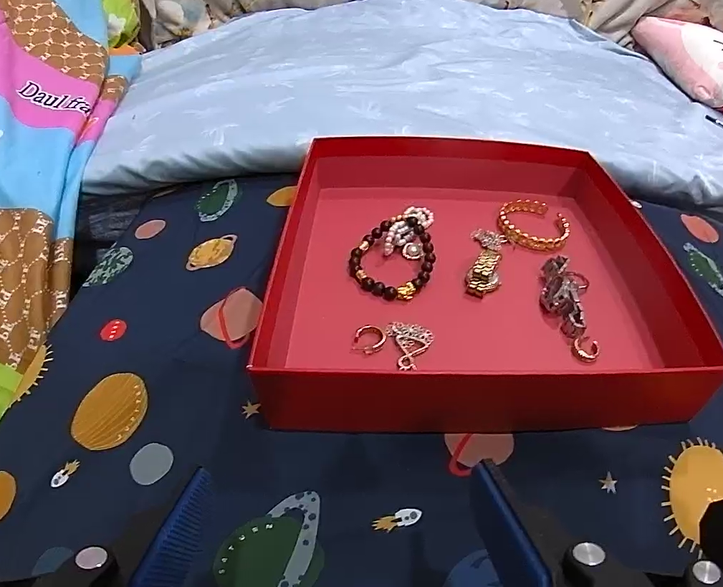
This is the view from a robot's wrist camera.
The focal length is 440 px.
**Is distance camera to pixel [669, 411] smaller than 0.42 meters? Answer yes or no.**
yes

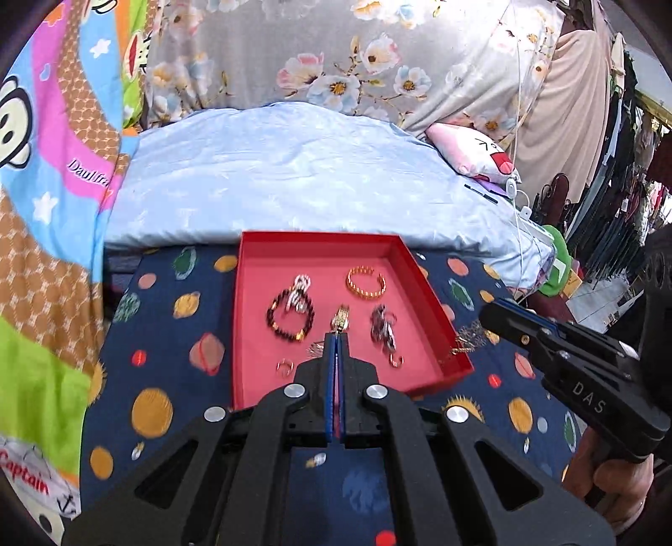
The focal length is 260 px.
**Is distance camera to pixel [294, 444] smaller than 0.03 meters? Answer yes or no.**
no

